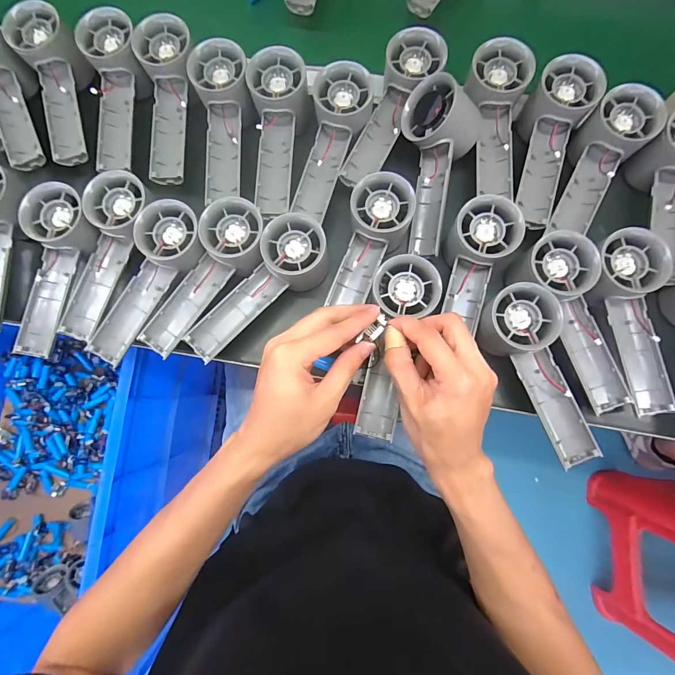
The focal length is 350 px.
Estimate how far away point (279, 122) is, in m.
0.334
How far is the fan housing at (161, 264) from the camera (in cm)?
32.3
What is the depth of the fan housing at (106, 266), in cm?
33.3
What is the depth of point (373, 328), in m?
0.277
